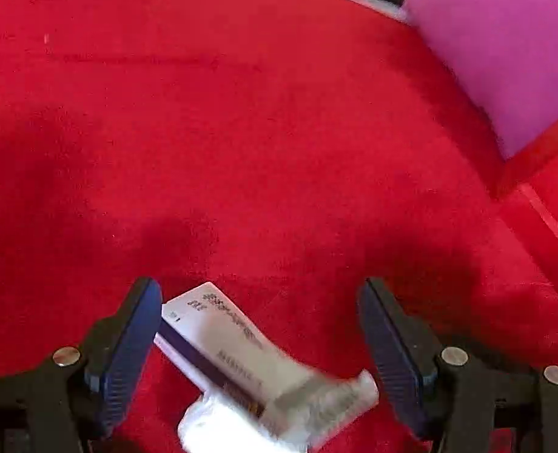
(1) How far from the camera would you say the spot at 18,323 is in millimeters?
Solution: 166 millimeters
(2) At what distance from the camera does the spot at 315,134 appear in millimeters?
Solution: 295 millimeters
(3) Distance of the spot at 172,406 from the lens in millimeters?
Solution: 179 millimeters
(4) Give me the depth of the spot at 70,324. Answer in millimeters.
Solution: 178 millimeters
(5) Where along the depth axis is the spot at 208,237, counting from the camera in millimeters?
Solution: 229 millimeters
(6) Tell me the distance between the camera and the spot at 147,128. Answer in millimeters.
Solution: 246 millimeters
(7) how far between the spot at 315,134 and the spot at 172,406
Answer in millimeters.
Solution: 225 millimeters
